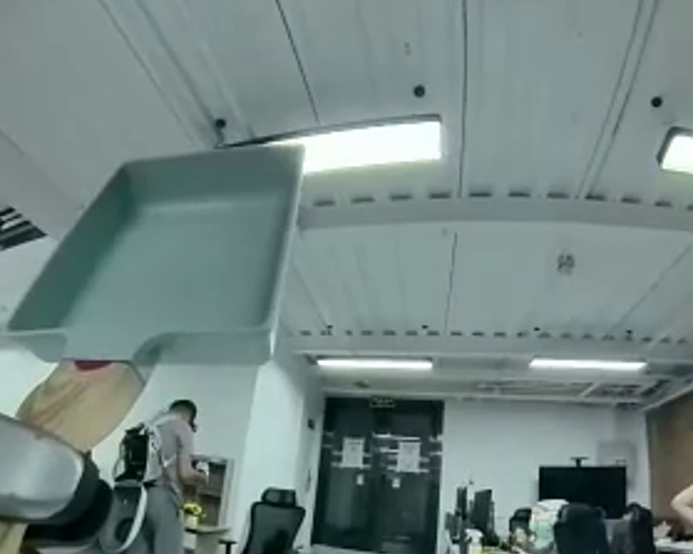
Prompt: From the camera's point of view, which is nearer: pixel <470, 232> or pixel <639, 450>?
Response: pixel <470, 232>

Prompt: Measured from the camera, is pixel <192, 391> farther than pixel <316, 408>?
Response: no

Prompt: Between pixel <192, 391> and pixel <316, 408>, what's the distance?
Response: 1.85 m

Prompt: Distance between pixel <403, 100> and pixel <470, 232> please
Response: 1.08 m

